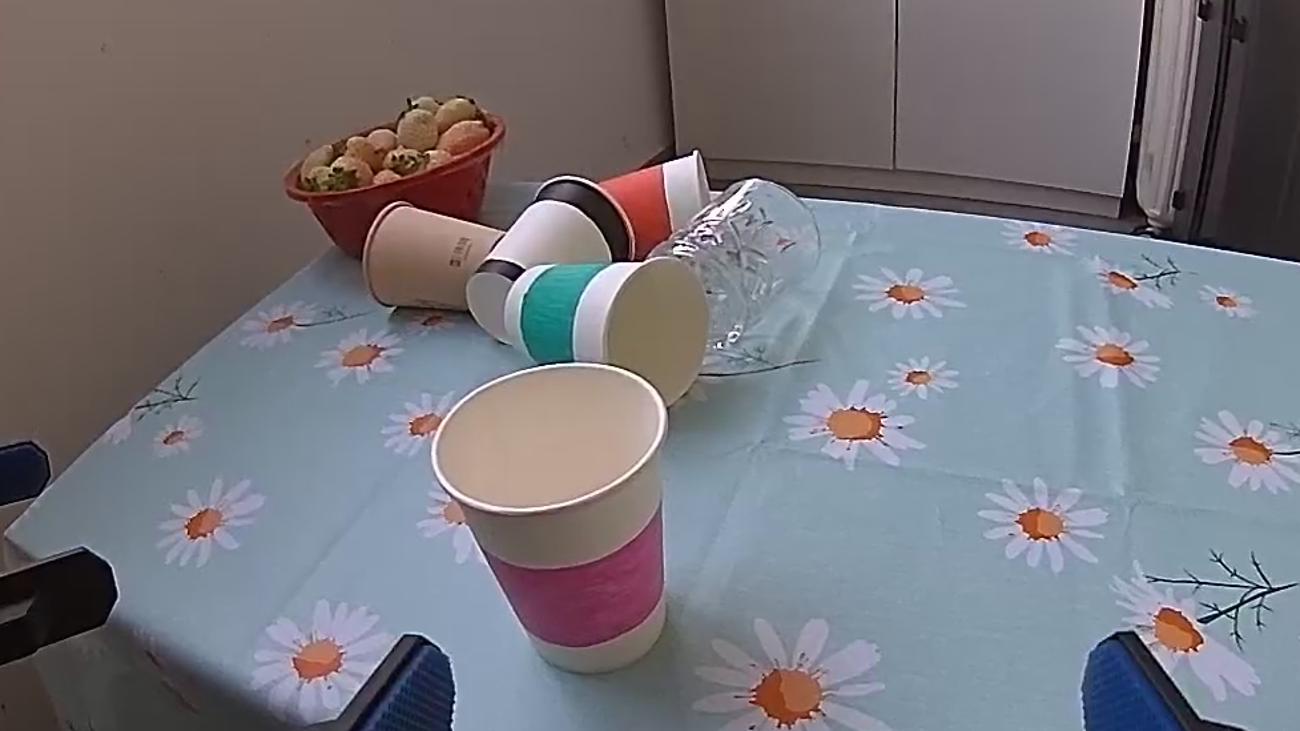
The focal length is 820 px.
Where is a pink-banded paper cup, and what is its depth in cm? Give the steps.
Pixel: (546, 461)
Edge pixels: (549, 365), (549, 659)
Apparent size = 659 − 365 = 294 px
True size ≈ 10.3 cm
Distance = focal length × true size / apparent size = 820 × 10.3 / 294 = 28.7 cm
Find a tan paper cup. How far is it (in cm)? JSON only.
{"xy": [421, 257], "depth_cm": 47.0}
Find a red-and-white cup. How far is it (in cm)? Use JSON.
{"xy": [656, 197], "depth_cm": 49.6}
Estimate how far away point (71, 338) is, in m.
0.575
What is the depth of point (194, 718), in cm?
31.4
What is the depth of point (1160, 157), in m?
1.379
